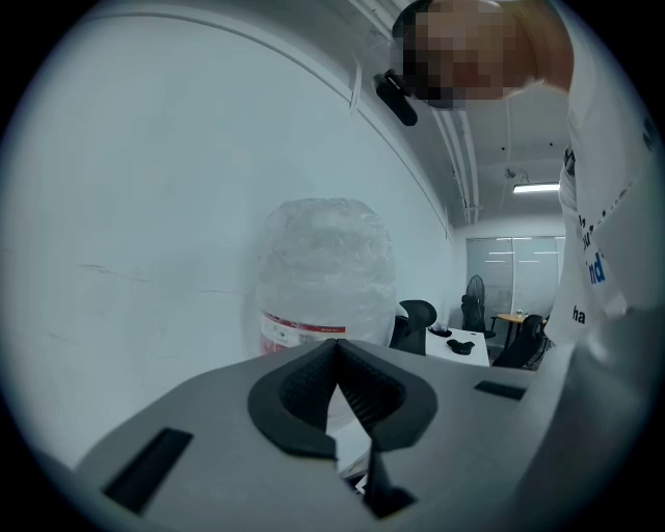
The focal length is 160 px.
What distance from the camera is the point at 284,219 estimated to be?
20.3cm

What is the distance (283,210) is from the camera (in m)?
0.21

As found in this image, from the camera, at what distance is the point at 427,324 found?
30.45 inches

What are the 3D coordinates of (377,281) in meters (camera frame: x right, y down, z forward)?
(0.066, 0.025, 0.225)

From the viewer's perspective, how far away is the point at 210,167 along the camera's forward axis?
0.27 metres

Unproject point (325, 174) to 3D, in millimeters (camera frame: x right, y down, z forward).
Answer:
(-24, -309, 494)

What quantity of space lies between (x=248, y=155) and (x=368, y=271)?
402 millimetres

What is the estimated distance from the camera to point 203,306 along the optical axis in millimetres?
265

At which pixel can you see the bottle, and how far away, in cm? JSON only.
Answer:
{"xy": [326, 271], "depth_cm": 19.7}

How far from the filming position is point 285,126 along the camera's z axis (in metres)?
0.38

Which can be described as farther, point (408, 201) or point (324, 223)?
point (408, 201)

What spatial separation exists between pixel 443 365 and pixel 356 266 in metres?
0.15

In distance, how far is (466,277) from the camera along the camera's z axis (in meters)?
2.97

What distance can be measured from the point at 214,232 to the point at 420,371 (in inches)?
15.24

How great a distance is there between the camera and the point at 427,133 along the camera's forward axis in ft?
4.81

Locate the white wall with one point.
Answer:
(136,207)

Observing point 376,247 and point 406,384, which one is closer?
point 406,384

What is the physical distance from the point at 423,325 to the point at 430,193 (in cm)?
153.8

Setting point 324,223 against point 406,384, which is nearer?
point 406,384
